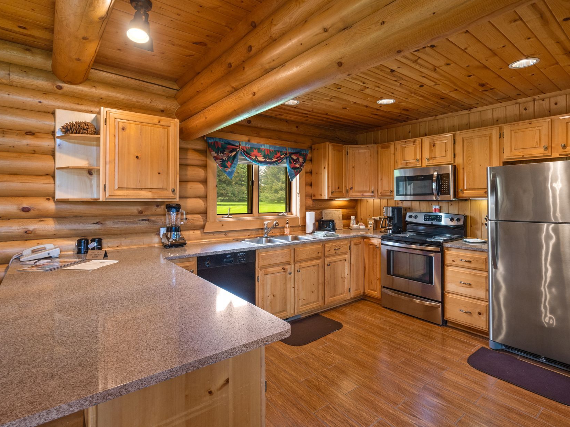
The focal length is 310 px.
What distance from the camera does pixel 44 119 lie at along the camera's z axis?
8.54 feet

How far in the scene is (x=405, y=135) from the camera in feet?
14.7

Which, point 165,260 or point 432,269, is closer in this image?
point 165,260

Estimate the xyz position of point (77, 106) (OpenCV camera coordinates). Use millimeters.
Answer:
(-1780, -924, 2729)

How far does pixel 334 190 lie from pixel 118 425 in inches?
149

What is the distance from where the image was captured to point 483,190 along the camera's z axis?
3.40m

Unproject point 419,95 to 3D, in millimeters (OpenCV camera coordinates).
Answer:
(1467, -1280, 3324)

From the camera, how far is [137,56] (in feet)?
8.67

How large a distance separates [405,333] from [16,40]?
4.28 meters

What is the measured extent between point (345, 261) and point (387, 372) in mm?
1659

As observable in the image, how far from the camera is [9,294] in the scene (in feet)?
5.29

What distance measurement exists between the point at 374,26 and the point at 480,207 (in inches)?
119

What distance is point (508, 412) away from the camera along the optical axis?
201cm

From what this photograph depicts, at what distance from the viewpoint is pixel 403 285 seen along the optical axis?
3704 mm

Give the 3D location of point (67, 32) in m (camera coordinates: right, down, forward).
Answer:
(-1.30, -1.08, 1.91)

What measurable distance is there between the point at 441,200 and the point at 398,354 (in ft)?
6.28

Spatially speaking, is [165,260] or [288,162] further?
[288,162]

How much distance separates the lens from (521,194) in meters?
2.70

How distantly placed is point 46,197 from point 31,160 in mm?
314

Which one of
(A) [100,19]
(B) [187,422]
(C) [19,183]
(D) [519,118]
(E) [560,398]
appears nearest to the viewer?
(B) [187,422]

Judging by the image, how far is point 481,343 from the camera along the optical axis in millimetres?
2999

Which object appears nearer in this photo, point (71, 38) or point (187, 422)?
point (187, 422)

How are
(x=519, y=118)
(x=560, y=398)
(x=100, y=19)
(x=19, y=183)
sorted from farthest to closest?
(x=519, y=118) > (x=19, y=183) > (x=560, y=398) > (x=100, y=19)
